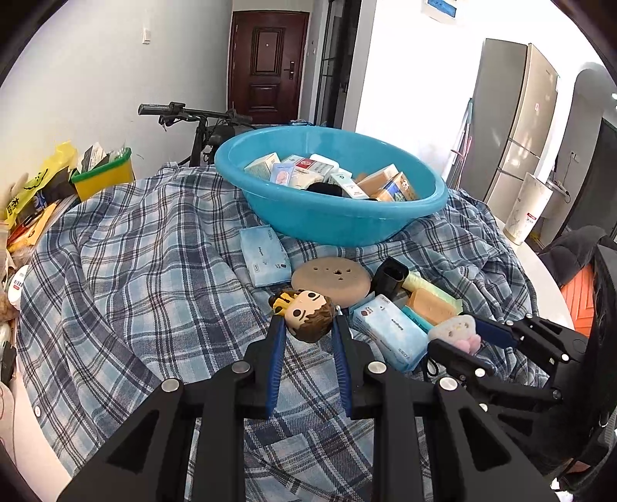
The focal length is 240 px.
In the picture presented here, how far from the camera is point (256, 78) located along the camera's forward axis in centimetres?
299.1

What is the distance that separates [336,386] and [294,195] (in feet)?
0.567

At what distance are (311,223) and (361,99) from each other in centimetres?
147.1

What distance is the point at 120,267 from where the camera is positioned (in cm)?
23.4

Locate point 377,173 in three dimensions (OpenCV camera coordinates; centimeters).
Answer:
(10.9, -13.8, 34.6)

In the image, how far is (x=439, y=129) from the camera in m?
1.439

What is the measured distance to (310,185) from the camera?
1.085 ft

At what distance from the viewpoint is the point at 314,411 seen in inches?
6.32

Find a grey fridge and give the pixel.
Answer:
(513, 120)

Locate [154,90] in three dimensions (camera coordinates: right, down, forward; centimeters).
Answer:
(-88.5, -97.9, 87.4)

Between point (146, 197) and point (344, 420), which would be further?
point (146, 197)

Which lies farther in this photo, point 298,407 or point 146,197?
point 146,197

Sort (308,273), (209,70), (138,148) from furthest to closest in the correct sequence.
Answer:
(209,70) > (138,148) > (308,273)

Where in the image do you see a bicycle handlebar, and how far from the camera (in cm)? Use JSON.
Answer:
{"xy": [169, 110], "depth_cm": 51.6}

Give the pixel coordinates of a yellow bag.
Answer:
[34,182]

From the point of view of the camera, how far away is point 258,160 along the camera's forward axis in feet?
1.205

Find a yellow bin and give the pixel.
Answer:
[103,180]

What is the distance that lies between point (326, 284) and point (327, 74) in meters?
2.874

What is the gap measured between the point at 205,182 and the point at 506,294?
21.12 inches

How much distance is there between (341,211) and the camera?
20.8 cm

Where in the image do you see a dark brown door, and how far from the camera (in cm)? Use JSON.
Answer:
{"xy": [265, 75], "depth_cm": 298.2}

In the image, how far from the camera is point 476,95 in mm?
1155
